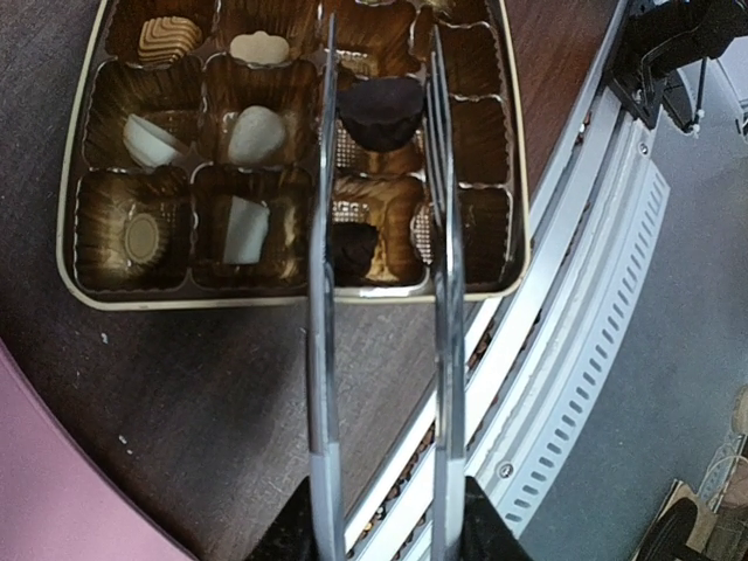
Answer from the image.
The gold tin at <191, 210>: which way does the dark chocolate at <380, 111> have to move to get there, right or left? left
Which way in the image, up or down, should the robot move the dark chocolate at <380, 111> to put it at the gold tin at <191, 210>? down
